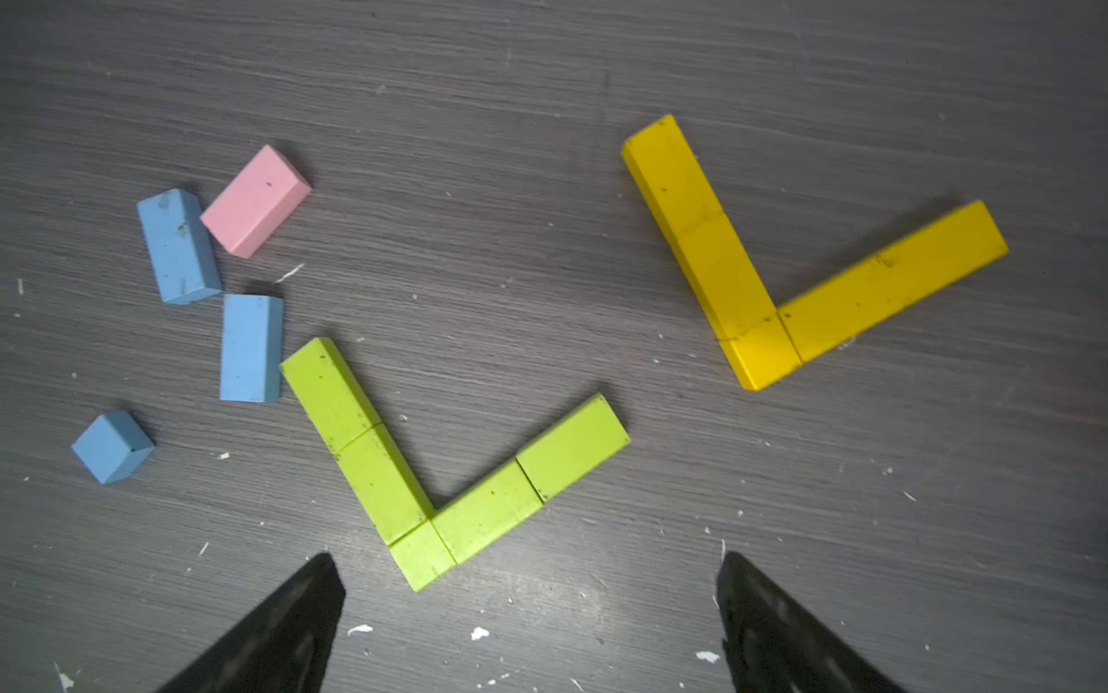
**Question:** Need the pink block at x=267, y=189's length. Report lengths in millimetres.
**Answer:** Best guess, 61 mm.

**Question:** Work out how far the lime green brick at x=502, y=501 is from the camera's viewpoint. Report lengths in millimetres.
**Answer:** I'd say 223 mm.

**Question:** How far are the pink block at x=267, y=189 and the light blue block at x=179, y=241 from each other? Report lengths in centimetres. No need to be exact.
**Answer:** I get 6 cm.

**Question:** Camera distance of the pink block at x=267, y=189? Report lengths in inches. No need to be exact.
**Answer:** About 9 in from the camera.

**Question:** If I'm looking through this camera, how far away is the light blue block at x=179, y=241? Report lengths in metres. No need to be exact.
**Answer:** I'd estimate 0.24 m.

